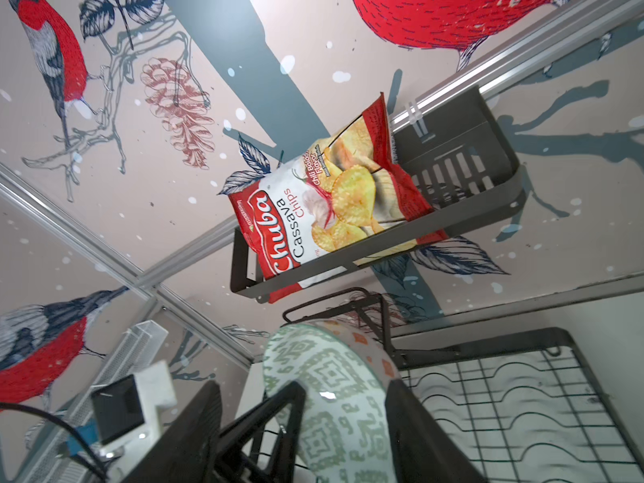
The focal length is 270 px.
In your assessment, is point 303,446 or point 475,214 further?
point 475,214

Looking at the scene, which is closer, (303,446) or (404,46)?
(303,446)

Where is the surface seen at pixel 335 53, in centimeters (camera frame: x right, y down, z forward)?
(1.7, -23.1, 35.5)

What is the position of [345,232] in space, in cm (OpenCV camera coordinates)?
(2.8, -1.1, 34.3)

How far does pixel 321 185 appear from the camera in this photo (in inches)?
13.54

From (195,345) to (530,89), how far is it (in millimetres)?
908

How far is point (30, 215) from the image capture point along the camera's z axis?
0.563m

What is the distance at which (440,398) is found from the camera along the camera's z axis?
0.489m

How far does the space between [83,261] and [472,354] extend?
862 mm

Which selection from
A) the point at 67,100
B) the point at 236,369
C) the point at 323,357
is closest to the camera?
the point at 323,357

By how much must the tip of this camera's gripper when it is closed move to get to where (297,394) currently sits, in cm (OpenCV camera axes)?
(-1.4, 7.0, 13.2)

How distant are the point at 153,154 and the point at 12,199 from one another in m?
0.367

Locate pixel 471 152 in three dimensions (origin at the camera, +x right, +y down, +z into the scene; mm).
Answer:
(178, -101, 339)

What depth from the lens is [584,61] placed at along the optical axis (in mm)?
328

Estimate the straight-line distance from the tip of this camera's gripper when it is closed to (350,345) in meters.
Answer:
0.089

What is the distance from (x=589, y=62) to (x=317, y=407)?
457 millimetres

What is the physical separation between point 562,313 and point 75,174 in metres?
0.956

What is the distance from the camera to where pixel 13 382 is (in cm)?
47.8

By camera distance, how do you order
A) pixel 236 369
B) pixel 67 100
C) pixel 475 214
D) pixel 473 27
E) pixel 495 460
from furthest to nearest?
1. pixel 236 369
2. pixel 67 100
3. pixel 495 460
4. pixel 473 27
5. pixel 475 214

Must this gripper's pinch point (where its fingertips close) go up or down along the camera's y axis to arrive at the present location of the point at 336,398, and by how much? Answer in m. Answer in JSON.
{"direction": "down", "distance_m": 0.071}

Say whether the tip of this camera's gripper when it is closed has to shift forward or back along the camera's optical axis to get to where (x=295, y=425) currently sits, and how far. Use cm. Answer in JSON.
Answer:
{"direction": "forward", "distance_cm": 12.1}

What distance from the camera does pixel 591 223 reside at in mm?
454

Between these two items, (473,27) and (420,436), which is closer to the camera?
(420,436)

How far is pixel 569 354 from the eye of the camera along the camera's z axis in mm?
434

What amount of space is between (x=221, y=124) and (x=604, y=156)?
1.811 feet

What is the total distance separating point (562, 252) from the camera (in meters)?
0.494

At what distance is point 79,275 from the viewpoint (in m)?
0.609
